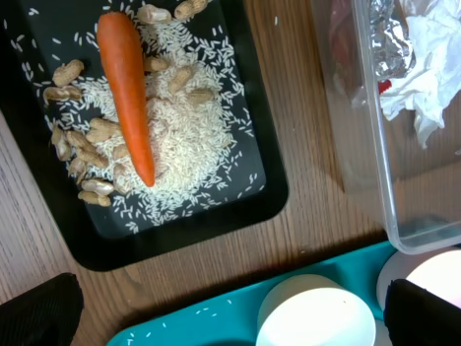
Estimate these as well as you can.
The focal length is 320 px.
1. Should the jaws be shifted right to match up with the black tray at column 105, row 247?
a: Yes
b: No
b
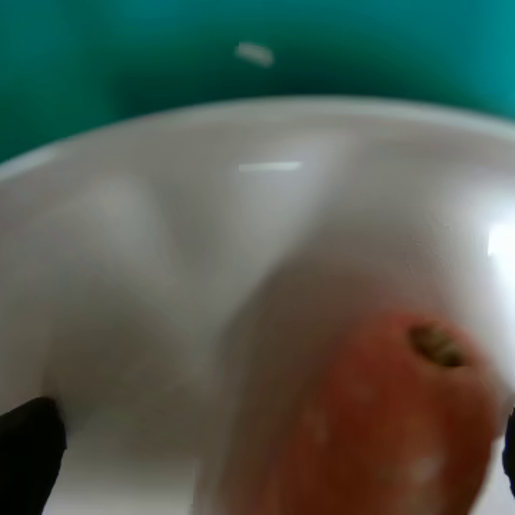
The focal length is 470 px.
2. Should the jaws be shifted right to match up with the white bowl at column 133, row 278?
a: No
b: Yes
a
